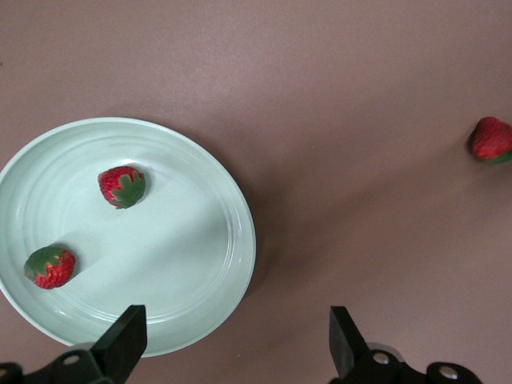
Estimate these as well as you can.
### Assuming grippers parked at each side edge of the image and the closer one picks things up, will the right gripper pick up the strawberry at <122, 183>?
no

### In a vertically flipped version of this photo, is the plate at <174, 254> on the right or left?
left

